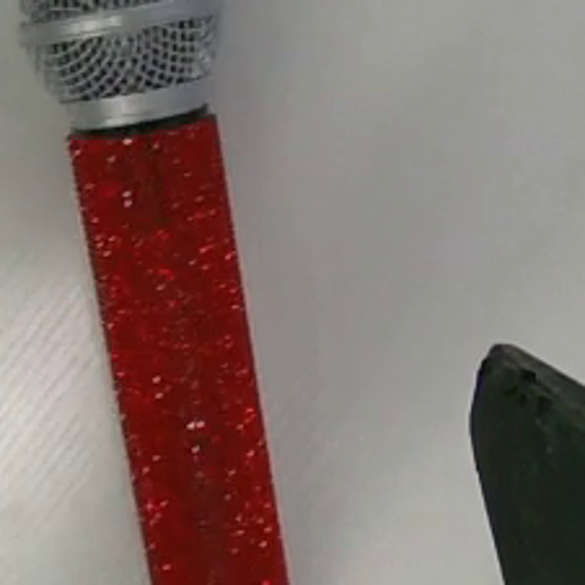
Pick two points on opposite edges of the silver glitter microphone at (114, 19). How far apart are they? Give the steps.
Physical size ≈ 4.5 cm
Edges: (24, 19), (218, 19)
Apparent size = 218 - 24 = 194 px
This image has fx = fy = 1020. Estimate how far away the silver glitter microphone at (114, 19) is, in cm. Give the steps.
Depth = focal length * physical size / apparent size = 1020 * 4.5 / 194 = 23.7 cm
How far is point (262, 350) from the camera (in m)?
0.299
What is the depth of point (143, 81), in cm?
23.5
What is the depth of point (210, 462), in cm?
26.3
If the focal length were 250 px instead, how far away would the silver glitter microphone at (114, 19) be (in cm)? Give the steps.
Depth = focal length * physical size / apparent size = 250 * 4.5 / 194 = 5.8 cm
